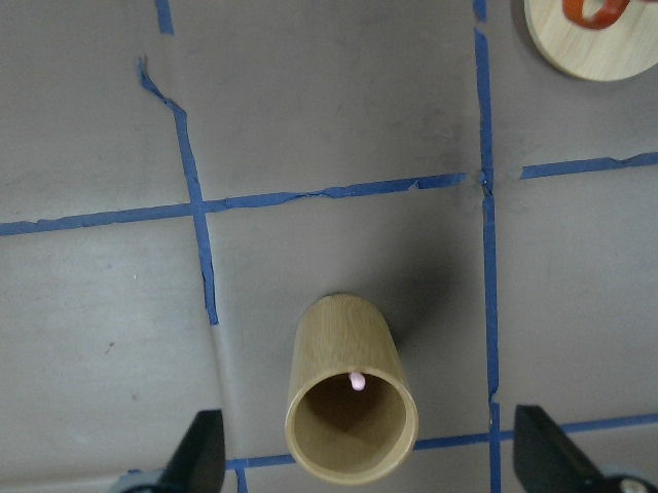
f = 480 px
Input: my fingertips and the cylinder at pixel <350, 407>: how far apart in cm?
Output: 22.3 cm from the fingertips.
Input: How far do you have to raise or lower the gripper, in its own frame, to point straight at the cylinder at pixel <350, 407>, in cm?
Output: Move the gripper 8.7 cm down.
